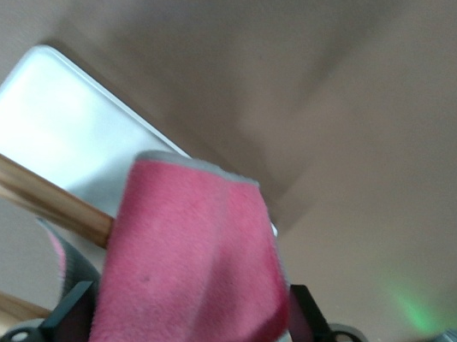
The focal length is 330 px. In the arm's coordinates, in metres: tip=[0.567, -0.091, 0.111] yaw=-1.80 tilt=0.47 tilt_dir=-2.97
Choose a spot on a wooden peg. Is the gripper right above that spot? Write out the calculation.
Wooden peg: pixel (15, 183)
Where the gripper would land: (172, 186)
Error right in the image ≈ -0.064 m
Error up in the image ≈ 0.071 m
Image right, in the arm's axes = (cos(yaw), sin(yaw)) = (cos(-1.80), sin(-1.80)) = (-0.227, -0.974)
Image up, in the arm's axes = (-sin(yaw), cos(yaw)) = (0.974, -0.227)
Move = error right × image right + error up × image up = -0.064 × (-0.227, -0.974) + 0.071 × (0.974, -0.227) = (0.084, 0.046) m
New position = tip + move = (0.567, -0.091) + (0.084, 0.046) = (0.651, -0.045) m
Length of the move = √(0.084² + 0.046²) = 0.096 m
Lined up (within 0.02 m)? 0.096 ≥ 0.02, so no
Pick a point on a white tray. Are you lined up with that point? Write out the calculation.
White tray: pixel (50, 123)
Where the gripper would land: (172, 186)
Error right in the image ≈ -0.073 m
Error up in the image ≈ 0.063 m
Image right, in the arm's axes = (cos(yaw), sin(yaw)) = (cos(-1.80), sin(-1.80)) = (-0.227, -0.974)
Image up, in the arm's axes = (-sin(yaw), cos(yaw)) = (0.974, -0.227)
Move = error right × image right + error up × image up = -0.073 × (-0.227, -0.974) + 0.063 × (0.974, -0.227) = (0.078, 0.057) m
New position = tip + move = (0.567, -0.091) + (0.078, 0.057) = (0.645, -0.034) m
Length of the move = √(0.078² + 0.057²) = 0.097 m
Lined up (within 0.02 m)? 0.097 ≥ 0.02, so no
